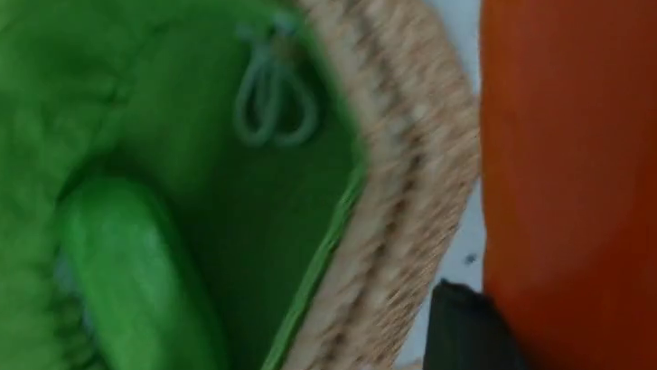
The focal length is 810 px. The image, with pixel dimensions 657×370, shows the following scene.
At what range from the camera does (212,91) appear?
37.4 cm

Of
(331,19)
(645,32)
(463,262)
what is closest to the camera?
(645,32)

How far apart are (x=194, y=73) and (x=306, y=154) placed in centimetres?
6.5

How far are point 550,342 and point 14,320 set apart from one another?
0.311 meters

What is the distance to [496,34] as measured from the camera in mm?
82

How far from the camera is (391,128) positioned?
20.2cm

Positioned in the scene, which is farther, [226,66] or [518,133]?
[226,66]

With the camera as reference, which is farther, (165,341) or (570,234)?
(165,341)

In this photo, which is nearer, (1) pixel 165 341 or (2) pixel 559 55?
(2) pixel 559 55

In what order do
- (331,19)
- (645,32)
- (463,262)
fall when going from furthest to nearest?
1. (463,262)
2. (331,19)
3. (645,32)

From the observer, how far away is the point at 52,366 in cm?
36.6

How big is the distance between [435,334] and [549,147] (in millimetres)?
37

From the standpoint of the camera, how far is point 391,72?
203 millimetres

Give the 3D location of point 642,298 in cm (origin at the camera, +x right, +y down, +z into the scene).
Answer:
(3.1, 1.1, 8.4)

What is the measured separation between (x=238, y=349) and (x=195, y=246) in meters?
0.052

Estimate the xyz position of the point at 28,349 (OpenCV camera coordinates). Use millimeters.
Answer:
(-133, 73, 359)

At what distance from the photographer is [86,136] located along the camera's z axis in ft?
1.217

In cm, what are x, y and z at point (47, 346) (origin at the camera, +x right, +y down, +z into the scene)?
(-12.7, 7.3, 36.5)

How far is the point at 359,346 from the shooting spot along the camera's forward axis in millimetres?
216

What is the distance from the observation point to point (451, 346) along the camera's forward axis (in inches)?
3.86

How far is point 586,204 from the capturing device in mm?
82

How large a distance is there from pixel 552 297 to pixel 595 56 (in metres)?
0.028

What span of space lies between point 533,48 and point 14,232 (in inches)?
12.62
